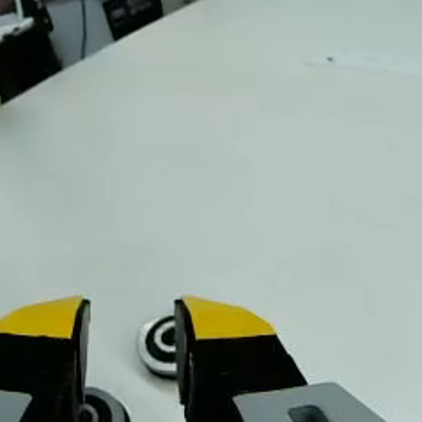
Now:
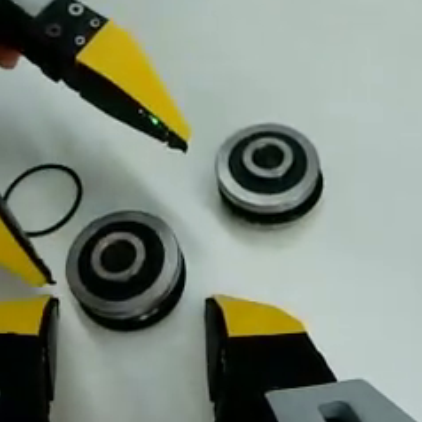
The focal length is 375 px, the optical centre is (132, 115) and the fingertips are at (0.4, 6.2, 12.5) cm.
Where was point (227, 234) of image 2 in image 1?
[155, 390]
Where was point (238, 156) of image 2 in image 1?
[152, 335]
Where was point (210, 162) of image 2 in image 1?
[132, 344]
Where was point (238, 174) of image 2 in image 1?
[153, 352]
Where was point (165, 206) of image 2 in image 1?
[107, 377]
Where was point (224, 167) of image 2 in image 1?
[142, 347]
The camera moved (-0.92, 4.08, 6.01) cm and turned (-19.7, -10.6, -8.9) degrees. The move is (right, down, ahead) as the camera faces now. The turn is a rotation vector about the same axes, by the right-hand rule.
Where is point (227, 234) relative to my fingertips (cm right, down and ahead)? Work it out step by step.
Match in image 1: (155, 390)
Lens distortion: too large to triangulate
Depth ≈ 13.6 cm
Right of the camera ≈ 3.7 cm
Down from the camera ≈ 4.6 cm
From the fingertips = (right, down, depth) − fingertips = (3.7, 4.6, 13.6) − (0.4, 6.2, 12.5) = (3.3, -1.6, 1.1) cm
If I closed now, would that point be between the fingertips? maybe
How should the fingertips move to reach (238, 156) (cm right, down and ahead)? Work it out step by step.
Match in image 1: (152, 335)
Lens distortion: too large to triangulate
Depth ≈ 14.1 cm
Right of the camera = (x − centre x) × depth / focal length = (238 − 132) × 14.1 / 375 = 4.0 cm
Down from the camera = (y − centre y) × depth / focal length = (156 − 115) × 14.1 / 375 = 1.5 cm
From the fingertips = (right, down, depth) − fingertips = (4.0, 1.5, 14.1) − (0.4, 6.2, 12.5) = (3.6, -4.7, 1.6) cm
If I closed now, would that point be between the fingertips? no
